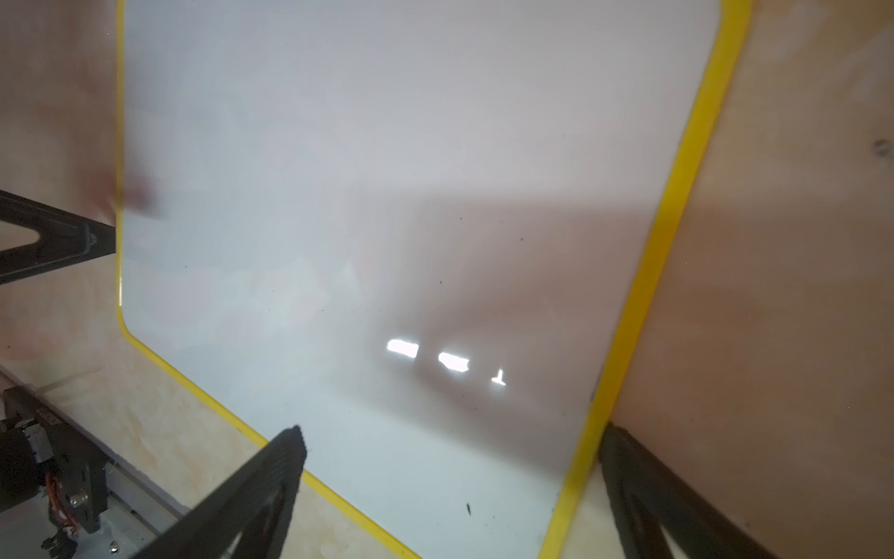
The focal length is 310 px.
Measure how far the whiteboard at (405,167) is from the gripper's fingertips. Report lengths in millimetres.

93

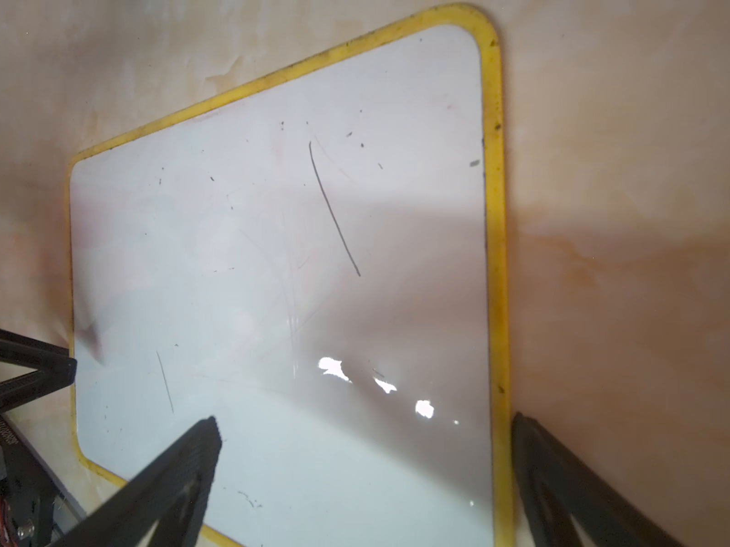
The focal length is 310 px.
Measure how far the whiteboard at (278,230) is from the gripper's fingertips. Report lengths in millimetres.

84

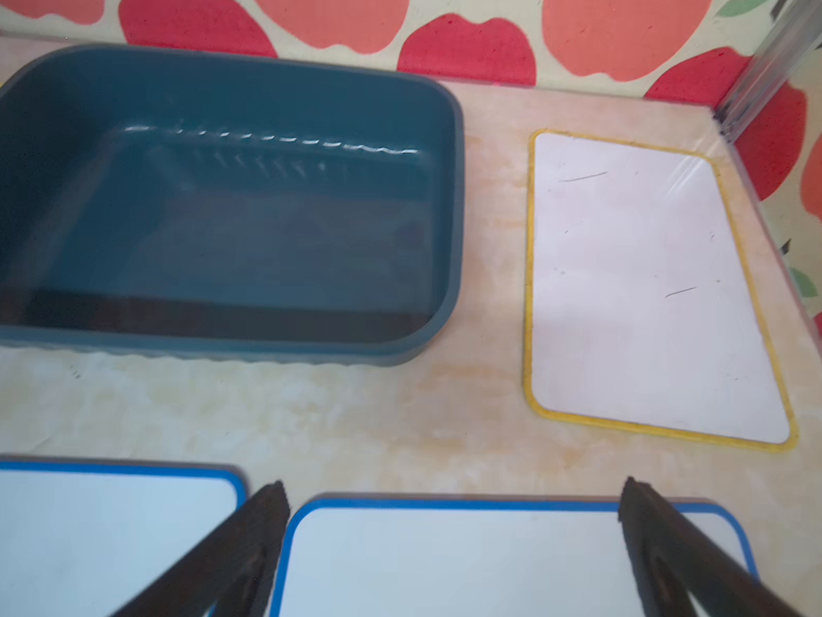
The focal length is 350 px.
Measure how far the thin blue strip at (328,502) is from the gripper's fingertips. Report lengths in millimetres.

172

